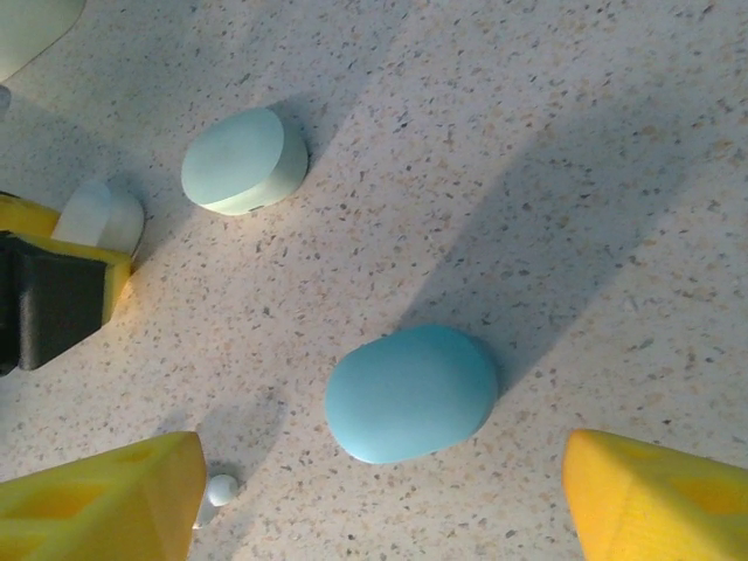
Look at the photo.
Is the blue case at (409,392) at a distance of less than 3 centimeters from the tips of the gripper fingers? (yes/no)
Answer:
no
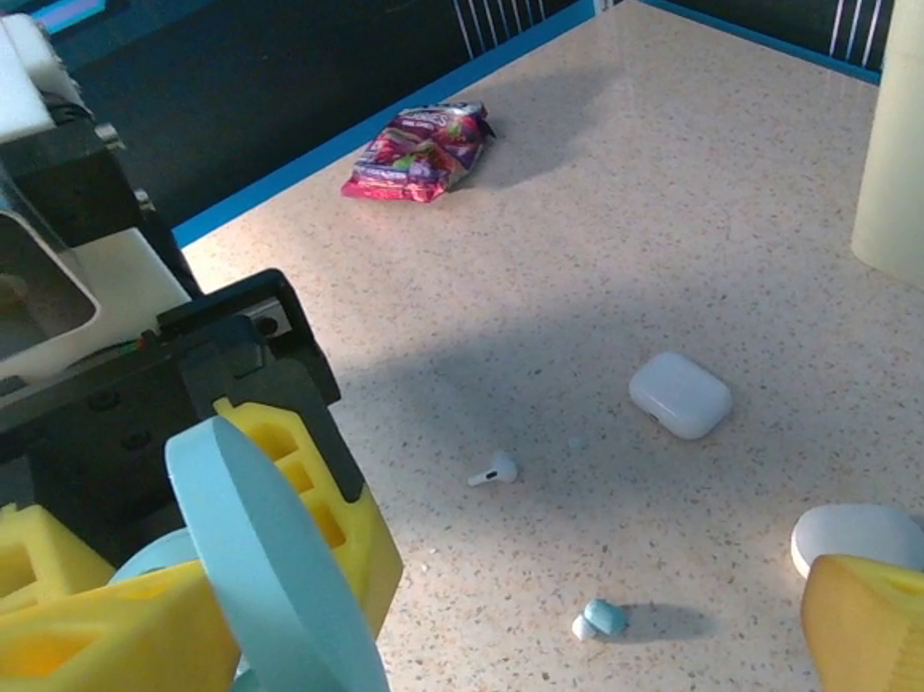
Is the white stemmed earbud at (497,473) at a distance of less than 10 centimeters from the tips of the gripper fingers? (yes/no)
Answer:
no
